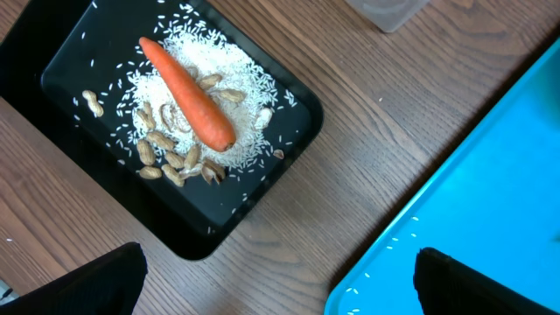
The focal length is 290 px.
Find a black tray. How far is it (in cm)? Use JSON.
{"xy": [47, 73], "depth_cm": 28.8}
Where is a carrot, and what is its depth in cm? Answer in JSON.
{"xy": [211, 125], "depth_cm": 23.7}
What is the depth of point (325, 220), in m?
0.276
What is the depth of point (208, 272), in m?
0.294
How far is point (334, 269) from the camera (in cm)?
28.0
